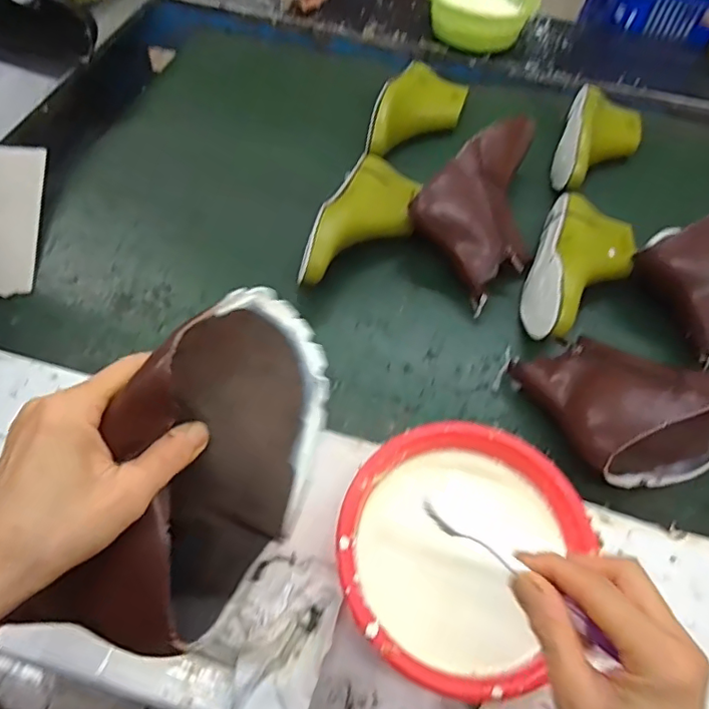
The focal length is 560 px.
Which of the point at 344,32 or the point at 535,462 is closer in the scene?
the point at 535,462

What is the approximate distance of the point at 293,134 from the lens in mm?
824

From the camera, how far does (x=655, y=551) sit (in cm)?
50.4

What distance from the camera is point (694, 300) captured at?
63.5 cm

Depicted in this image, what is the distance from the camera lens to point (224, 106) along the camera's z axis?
874 millimetres

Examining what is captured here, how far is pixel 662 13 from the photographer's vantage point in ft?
3.400

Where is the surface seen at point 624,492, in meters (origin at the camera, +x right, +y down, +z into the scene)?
(0.263, 0.134, 0.550)

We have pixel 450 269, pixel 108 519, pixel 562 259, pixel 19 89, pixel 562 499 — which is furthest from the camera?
pixel 19 89

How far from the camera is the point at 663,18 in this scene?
103.7 cm

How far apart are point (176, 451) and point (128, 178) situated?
1.943 ft

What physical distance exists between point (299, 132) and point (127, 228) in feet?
0.962

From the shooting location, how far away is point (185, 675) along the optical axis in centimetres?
43.4

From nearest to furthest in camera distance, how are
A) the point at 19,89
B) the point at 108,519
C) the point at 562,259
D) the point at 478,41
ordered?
the point at 108,519 → the point at 562,259 → the point at 19,89 → the point at 478,41

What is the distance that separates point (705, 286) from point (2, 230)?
2.726 feet

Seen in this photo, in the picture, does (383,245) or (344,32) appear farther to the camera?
(344,32)

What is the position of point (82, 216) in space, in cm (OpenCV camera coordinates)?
(-35.6, -18.2, 73.4)

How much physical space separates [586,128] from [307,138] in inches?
15.57

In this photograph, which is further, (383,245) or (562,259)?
(383,245)

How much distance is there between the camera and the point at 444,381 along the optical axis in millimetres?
625

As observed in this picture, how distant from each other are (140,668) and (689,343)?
0.647m

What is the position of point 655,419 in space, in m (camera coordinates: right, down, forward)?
(0.275, 0.059, 0.513)

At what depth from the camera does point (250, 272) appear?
674mm

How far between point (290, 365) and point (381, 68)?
779mm
